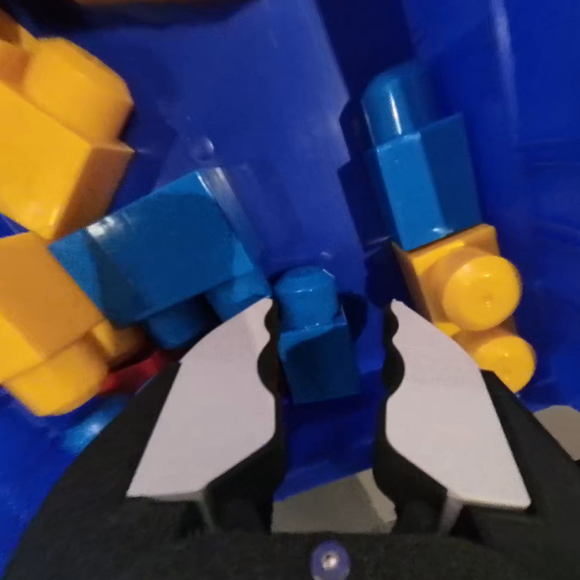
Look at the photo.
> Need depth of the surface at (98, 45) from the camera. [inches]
5.7
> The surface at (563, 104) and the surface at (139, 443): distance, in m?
0.123
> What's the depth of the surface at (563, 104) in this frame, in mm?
78
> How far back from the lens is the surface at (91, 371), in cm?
13.0
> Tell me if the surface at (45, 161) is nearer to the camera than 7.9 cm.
No.
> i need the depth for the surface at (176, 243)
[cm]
13.1
